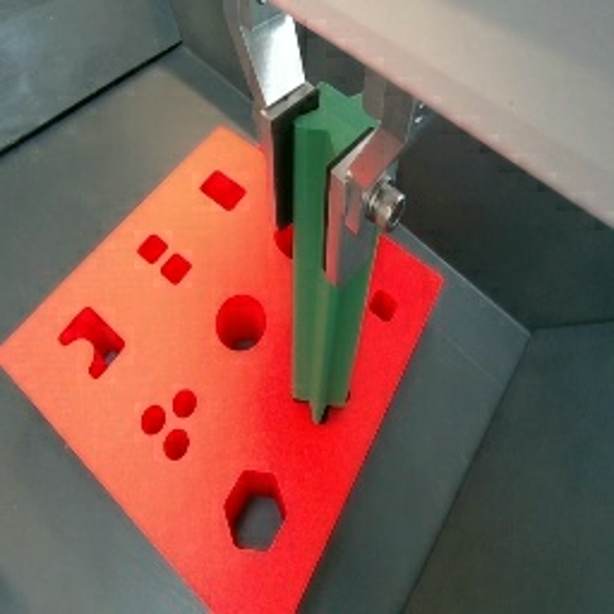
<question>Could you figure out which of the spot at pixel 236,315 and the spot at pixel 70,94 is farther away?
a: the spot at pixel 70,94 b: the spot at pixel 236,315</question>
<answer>a</answer>
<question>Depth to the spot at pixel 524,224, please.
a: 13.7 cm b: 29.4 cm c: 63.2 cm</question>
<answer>b</answer>
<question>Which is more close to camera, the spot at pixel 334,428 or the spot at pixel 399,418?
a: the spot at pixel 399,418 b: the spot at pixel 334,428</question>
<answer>b</answer>
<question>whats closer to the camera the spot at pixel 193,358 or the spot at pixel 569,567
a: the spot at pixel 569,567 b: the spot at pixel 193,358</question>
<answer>a</answer>
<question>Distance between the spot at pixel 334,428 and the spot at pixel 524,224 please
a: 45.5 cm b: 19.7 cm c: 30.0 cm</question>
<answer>b</answer>
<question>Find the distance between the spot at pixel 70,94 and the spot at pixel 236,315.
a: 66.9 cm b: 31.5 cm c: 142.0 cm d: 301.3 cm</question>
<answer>b</answer>
